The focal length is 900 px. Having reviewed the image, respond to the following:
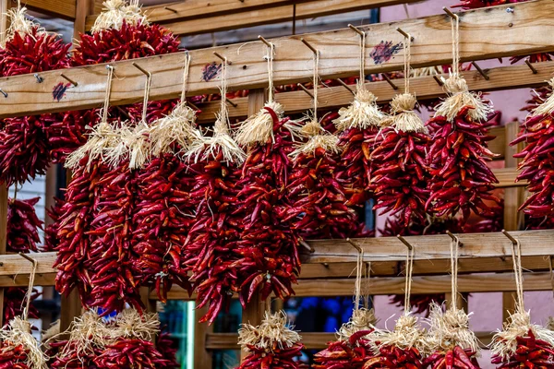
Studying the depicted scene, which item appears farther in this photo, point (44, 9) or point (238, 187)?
point (44, 9)

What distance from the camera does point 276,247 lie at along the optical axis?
3.22m

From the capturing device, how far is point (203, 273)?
3277mm

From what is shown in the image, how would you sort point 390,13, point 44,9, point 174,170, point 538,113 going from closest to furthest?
point 538,113, point 174,170, point 44,9, point 390,13

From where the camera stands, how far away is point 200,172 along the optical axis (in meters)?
3.40

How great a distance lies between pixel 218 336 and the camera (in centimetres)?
546

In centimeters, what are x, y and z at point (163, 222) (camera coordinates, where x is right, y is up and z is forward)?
(-43, -14, 340)

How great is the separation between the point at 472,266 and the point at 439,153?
3.94 ft

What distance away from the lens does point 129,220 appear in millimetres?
3492

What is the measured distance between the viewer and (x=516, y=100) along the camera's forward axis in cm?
617

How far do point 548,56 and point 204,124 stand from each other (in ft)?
5.08

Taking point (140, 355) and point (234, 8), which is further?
point (234, 8)

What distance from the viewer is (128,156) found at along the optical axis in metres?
3.55

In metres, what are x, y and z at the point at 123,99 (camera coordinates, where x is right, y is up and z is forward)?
(-0.63, 0.35, 3.68)

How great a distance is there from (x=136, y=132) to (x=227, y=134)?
1.33 ft

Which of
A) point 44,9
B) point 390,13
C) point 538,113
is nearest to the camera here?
point 538,113

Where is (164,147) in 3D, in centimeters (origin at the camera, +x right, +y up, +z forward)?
(-43, 14, 345)

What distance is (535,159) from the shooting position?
2.89 metres

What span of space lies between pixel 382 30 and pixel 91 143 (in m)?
1.25

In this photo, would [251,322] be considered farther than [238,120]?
No

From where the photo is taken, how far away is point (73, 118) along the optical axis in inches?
159

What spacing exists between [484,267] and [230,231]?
4.54ft

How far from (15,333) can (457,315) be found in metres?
1.90
